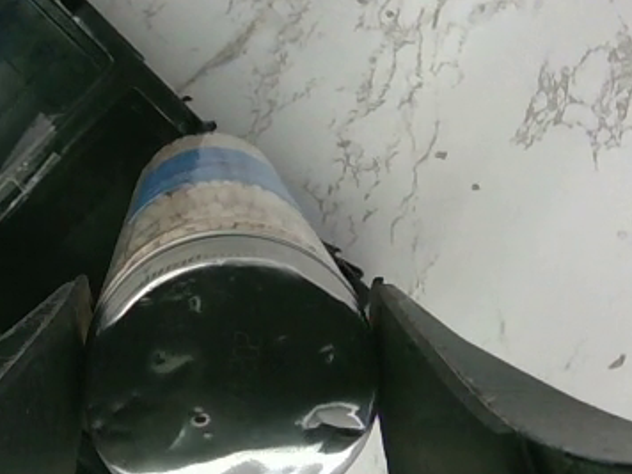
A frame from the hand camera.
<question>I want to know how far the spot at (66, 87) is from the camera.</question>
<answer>About 32.4cm</answer>
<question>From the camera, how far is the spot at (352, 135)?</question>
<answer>About 36.9cm</answer>
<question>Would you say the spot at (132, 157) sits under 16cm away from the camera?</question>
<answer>No</answer>
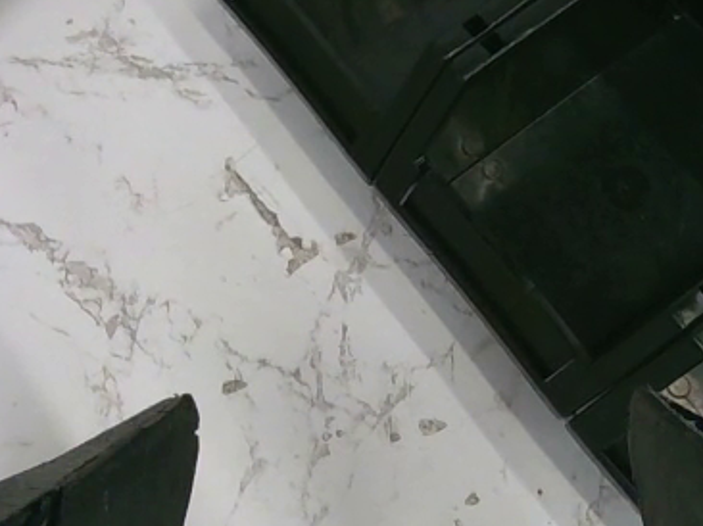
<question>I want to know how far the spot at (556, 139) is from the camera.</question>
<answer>About 33.1cm</answer>
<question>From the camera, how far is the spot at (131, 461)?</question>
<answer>About 11.7cm</answer>
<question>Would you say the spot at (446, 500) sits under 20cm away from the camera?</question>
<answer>No</answer>
